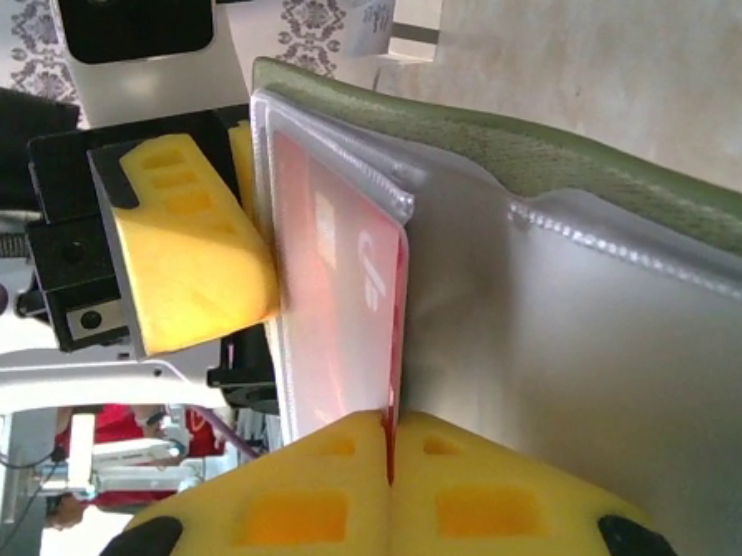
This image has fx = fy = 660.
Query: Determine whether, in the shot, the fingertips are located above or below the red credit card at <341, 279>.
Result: below
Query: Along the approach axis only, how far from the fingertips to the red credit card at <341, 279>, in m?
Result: 0.031
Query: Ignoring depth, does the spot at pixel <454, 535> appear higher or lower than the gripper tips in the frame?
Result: lower
